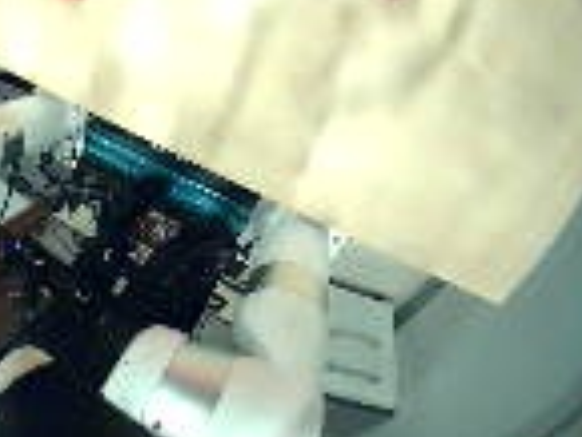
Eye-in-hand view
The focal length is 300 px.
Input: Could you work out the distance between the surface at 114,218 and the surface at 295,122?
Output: ~12.6 inches
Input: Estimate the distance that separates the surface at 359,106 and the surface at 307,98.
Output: ~2.2 inches
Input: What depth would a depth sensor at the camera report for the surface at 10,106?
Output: ~11.5 inches
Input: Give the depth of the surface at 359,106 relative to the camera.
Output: ~12.8 inches
